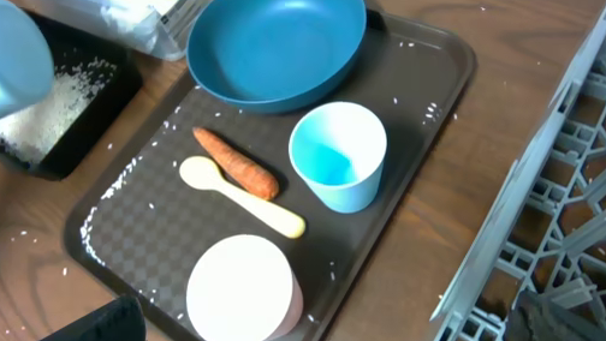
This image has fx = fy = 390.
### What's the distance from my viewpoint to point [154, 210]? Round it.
41 cm

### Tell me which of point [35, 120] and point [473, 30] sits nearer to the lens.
point [473, 30]

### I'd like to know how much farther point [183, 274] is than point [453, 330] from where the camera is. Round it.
15 cm

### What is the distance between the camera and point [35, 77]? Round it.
40 cm

